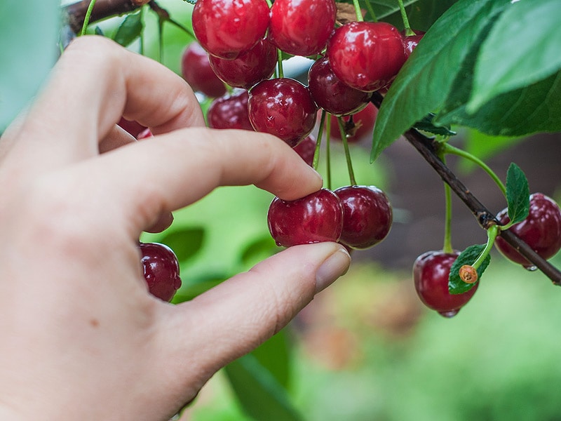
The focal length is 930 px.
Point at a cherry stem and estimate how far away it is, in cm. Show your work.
Location: (346, 151)
Edge pixels: (339, 117), (354, 185)
Apparent span = sqrt((354 - 339)^2 + (185 - 117)^2) = 70 px
Real span ≈ 2.1 cm
Distance = focal length * real span / apparent span = 930 * 2.1 / 70 = 27.9 cm
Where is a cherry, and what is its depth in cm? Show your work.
Location: (366, 54)
Edge pixels: (327, 55), (404, 54)
Apparent span = sqrt((404 - 327)^2 + (55 - 54)^2) = 77 px
Real span ≈ 2.0 cm
Distance = focal length * real span / apparent span = 930 * 2.0 / 77 = 24.2 cm
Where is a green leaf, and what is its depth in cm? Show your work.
Location: (517, 194)
Edge pixels: (515, 163), (519, 222)
Apparent span = sqrt((519 - 515)^2 + (222 - 163)^2) = 59 px
Real span ≈ 1.7 cm
Distance = focal length * real span / apparent span = 930 * 1.7 / 59 = 26.8 cm
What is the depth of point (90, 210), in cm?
20.8
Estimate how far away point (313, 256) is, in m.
0.244
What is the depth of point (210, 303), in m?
0.233
